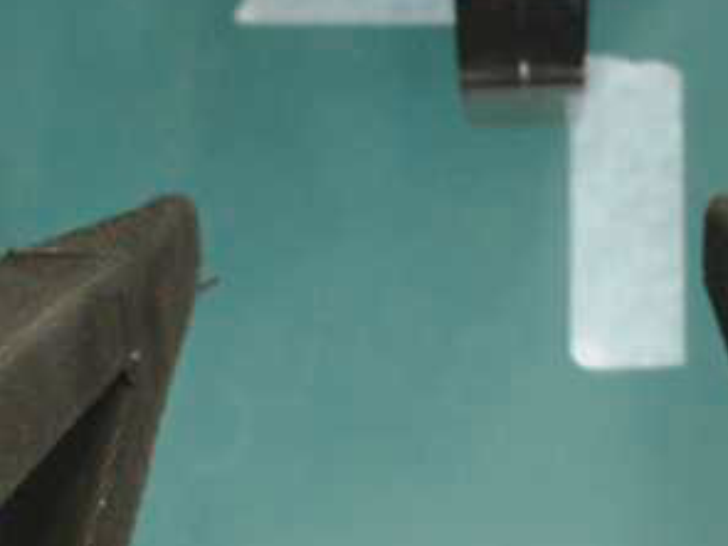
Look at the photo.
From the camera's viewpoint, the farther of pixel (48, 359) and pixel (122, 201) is pixel (122, 201).
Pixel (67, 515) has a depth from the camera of 0.131 m.
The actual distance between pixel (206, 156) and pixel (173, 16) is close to 0.024 m.
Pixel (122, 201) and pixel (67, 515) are 0.132 m apart.
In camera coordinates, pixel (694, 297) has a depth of 0.247 m.
